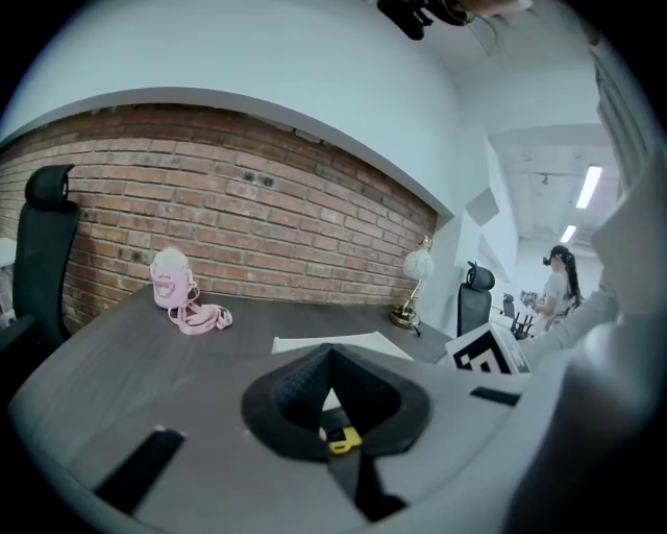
Question: how far between pixel (273, 324) and pixel (419, 373)
I need it in centimeters. Just the number.
Answer: 45.4

Question: Is the white globe at (419, 263) more than 30 centimetres from where the picture was taken? (yes/no)
Answer: Yes

Question: Kindly provide the distance between the strap at (196, 322) and pixel (359, 274). I need it in centimeters. Just the number.
Answer: 66.4

